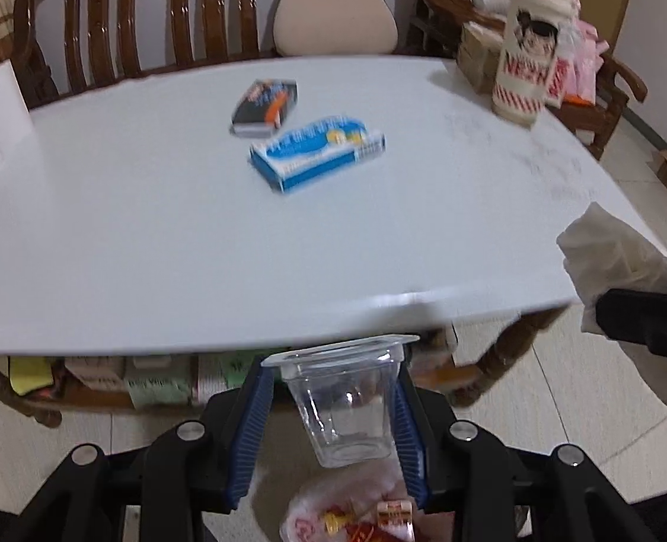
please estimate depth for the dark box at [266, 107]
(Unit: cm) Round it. 35
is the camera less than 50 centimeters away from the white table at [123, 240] yep
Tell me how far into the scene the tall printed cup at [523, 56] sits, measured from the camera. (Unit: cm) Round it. 33
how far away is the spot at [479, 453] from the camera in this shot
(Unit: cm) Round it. 7
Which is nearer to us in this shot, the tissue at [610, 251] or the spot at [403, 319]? tissue at [610, 251]
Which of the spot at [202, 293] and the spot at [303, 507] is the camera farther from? spot at [303, 507]
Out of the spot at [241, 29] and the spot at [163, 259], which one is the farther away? spot at [241, 29]
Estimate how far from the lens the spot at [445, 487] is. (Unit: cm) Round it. 6
